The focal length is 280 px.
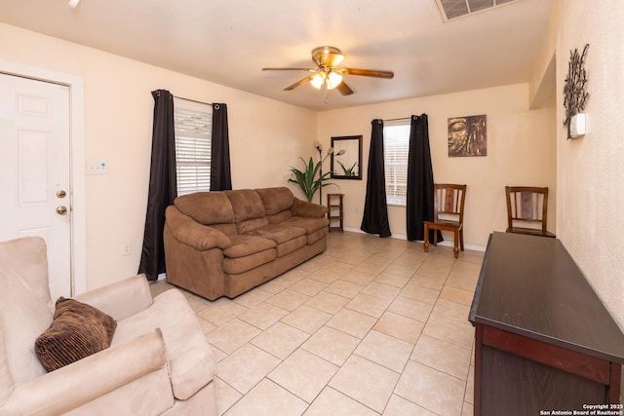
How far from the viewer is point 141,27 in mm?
2320

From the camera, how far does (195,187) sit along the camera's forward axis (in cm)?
370

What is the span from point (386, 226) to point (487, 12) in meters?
3.49

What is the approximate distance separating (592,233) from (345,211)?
4.56 m

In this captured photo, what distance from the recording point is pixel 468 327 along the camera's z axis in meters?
2.22

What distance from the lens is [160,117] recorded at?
311cm

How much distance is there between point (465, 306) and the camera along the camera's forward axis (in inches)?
101

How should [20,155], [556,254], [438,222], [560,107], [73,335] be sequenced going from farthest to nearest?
1. [438,222]
2. [20,155]
3. [560,107]
4. [556,254]
5. [73,335]

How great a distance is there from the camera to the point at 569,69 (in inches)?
59.7

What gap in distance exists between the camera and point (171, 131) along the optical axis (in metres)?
3.21

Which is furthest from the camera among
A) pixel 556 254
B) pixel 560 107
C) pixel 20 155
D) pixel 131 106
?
pixel 131 106

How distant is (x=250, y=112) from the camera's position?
170 inches

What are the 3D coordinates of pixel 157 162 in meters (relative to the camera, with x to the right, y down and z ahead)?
(-1.72, -0.51, 3.12)

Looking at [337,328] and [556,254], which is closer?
[556,254]

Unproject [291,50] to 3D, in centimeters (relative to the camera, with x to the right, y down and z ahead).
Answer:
(-20, -154, 274)

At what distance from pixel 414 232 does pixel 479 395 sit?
4.02m

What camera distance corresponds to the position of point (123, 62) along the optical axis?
2.91 metres

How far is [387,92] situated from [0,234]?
462 cm

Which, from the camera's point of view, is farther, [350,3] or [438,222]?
[438,222]

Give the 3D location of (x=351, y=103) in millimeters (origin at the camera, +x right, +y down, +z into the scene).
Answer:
(712, -1881, 5074)

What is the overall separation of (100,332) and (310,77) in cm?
256

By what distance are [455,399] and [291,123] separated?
4.59 meters
